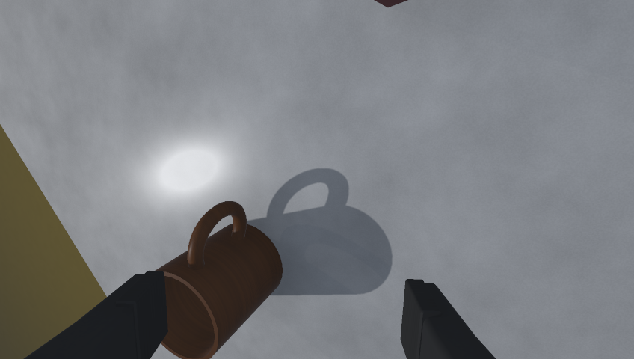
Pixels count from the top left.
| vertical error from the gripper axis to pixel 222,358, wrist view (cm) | down: 17.9 |
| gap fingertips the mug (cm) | 12.3 |
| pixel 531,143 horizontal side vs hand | right |
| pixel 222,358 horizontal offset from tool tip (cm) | left: 8.4 |
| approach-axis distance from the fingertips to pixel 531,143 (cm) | 8.3 |
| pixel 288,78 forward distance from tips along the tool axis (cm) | 13.8 |
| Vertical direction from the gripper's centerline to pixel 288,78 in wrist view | up |
